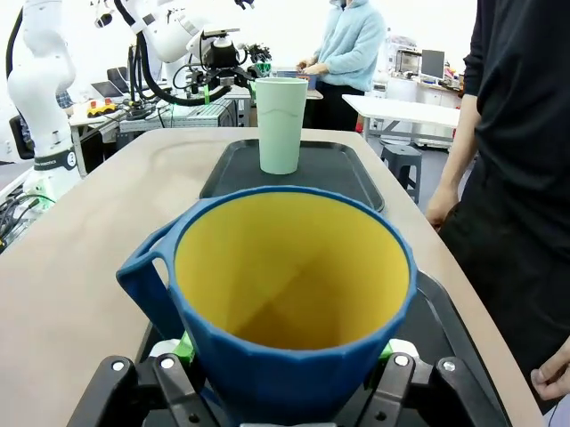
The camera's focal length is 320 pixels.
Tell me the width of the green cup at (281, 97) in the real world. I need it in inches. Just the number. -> 2.9
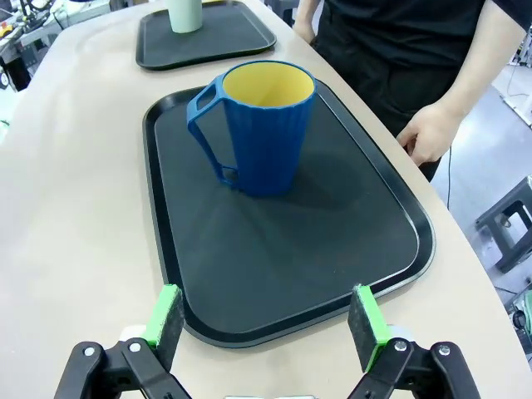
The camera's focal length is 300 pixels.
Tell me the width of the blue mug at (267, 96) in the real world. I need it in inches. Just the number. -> 4.1
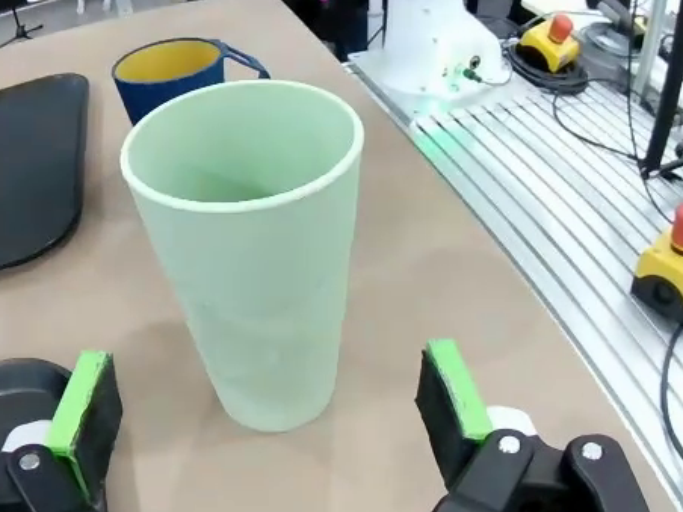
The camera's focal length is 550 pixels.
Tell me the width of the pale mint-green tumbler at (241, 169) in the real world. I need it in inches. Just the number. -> 2.9
